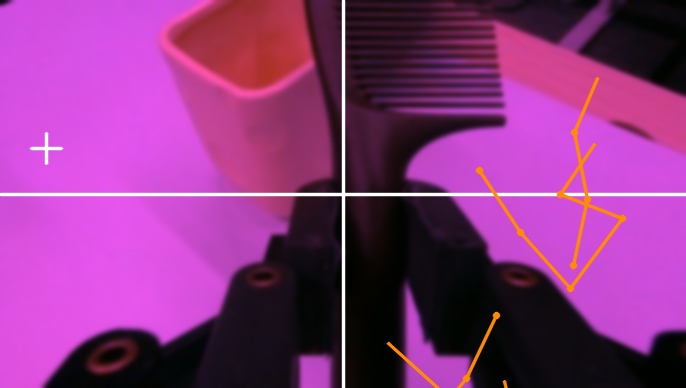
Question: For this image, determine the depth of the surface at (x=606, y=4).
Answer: 1.353 m

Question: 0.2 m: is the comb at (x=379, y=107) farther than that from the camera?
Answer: No

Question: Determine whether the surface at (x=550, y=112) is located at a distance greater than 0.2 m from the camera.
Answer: Yes

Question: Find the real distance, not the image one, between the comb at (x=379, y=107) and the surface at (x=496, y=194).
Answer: 0.205 m

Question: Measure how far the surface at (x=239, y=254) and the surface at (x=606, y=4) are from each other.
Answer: 1.599 m

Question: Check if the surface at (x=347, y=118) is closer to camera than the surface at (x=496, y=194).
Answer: Yes

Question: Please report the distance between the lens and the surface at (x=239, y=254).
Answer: 0.248 m

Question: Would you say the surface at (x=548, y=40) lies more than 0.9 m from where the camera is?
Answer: Yes

